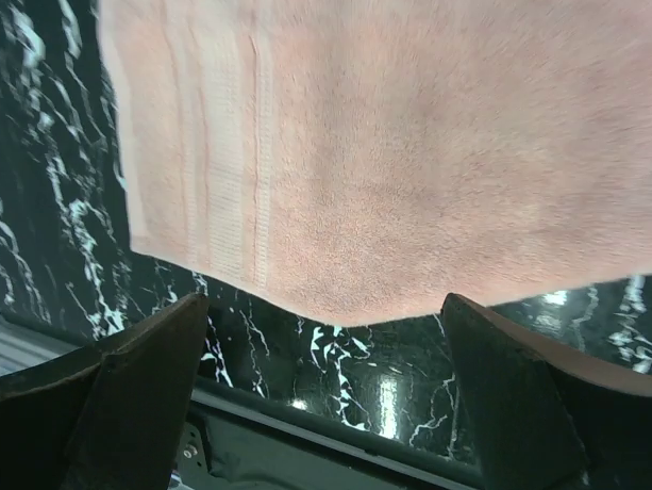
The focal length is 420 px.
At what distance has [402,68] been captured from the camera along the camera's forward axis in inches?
8.46

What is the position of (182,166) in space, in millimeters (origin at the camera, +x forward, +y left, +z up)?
(304, 105, 57)

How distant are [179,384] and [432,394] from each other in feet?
0.657

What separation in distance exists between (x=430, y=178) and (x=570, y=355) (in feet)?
0.491

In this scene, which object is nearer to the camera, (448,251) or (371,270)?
(448,251)

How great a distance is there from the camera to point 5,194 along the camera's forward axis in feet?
1.398

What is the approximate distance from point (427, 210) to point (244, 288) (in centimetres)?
15.5

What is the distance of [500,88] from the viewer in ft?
0.649

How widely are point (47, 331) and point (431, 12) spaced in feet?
1.745

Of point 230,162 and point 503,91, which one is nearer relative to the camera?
point 503,91

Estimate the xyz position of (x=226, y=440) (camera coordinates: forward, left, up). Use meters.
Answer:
(0.398, 0.097, -0.189)

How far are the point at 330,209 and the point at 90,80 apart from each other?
0.216 m

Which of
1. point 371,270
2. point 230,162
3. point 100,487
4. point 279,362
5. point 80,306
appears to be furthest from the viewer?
point 80,306

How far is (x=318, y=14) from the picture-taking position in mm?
224

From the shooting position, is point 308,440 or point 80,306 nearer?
point 308,440

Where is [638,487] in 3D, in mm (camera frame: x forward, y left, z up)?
(60, -46, -36)

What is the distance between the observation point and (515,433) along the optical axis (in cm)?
9.3

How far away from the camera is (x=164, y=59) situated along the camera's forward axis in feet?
0.918

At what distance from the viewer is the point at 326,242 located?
0.272 meters

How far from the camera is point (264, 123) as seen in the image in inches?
10.29

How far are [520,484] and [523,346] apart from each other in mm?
30

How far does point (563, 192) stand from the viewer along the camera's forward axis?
0.655ft

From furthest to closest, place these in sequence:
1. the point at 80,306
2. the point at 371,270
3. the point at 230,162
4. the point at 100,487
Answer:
1. the point at 80,306
2. the point at 230,162
3. the point at 371,270
4. the point at 100,487
